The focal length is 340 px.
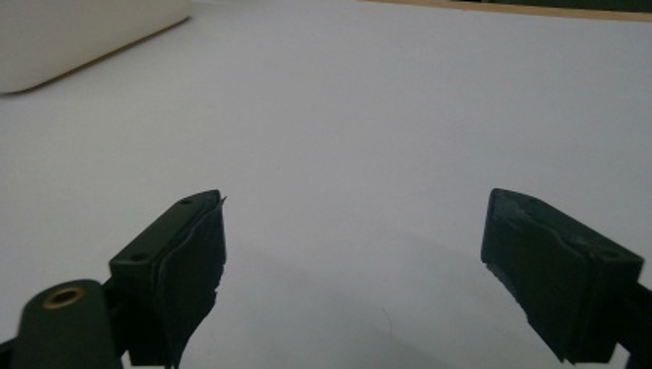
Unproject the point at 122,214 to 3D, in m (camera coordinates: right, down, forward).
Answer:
(-0.112, 0.016, 0.183)

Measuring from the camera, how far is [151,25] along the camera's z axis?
1.240 feet

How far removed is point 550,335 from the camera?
0.244 ft

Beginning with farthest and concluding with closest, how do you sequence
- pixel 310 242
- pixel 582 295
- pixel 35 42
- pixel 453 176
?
pixel 35 42 → pixel 453 176 → pixel 310 242 → pixel 582 295

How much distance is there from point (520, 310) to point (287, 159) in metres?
0.14

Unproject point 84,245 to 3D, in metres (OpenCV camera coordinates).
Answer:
(-0.122, 0.031, 0.169)

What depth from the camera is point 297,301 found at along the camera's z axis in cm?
14.0

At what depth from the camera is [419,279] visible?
0.472 feet

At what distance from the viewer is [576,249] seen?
68 millimetres

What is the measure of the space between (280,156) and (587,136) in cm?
18.9

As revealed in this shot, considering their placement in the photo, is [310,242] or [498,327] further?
[310,242]

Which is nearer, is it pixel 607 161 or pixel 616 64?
pixel 607 161

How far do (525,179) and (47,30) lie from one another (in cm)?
39.3

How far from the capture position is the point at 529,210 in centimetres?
8.1

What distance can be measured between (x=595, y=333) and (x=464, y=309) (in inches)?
2.70

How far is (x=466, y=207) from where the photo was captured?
17.1 centimetres

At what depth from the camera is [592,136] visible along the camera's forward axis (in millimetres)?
207

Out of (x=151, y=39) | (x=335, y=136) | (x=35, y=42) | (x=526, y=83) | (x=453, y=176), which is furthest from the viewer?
(x=151, y=39)

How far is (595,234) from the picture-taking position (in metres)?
0.07

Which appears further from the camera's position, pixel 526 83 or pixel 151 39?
pixel 151 39

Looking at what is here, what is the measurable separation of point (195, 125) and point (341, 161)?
115 mm

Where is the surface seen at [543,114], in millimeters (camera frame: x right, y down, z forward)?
(146, -47, 225)

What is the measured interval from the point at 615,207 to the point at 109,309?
0.21 metres
